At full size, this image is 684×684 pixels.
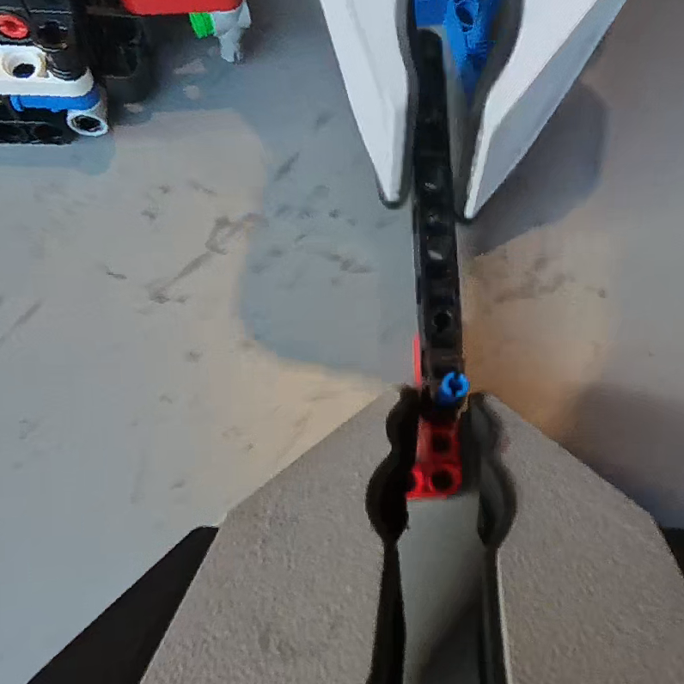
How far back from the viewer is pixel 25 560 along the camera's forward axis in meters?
0.139

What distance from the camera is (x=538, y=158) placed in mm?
179

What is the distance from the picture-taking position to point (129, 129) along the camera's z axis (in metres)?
0.173

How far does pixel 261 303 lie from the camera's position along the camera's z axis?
0.527ft

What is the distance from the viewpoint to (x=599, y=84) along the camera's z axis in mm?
187

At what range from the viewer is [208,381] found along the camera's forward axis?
0.154m

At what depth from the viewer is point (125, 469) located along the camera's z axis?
5.77 inches

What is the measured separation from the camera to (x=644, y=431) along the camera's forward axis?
0.156 metres

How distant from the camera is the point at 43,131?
167mm
